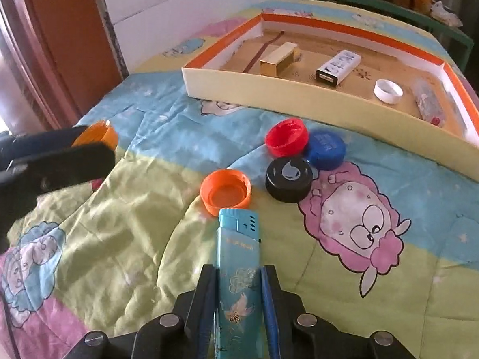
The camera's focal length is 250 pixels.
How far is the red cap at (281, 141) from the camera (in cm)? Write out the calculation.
True size ≈ 3.1 cm
Edges: (267, 149), (307, 129)
Size in the image = √((307 - 267)² + (149 - 129)²) = 45 px
Depth = focal length × true size / size in the image = 250 × 3.1 / 45 = 17.2 cm
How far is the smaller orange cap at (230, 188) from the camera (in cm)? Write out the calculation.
True size ≈ 3.2 cm
Edges: (200, 198), (250, 183)
Size in the image = √((250 - 200)² + (198 - 183)²) = 52 px
Depth = focal length × true size / size in the image = 250 × 3.2 / 52 = 15.4 cm
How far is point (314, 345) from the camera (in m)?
0.064
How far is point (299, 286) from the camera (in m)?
0.125
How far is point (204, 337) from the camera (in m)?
0.078
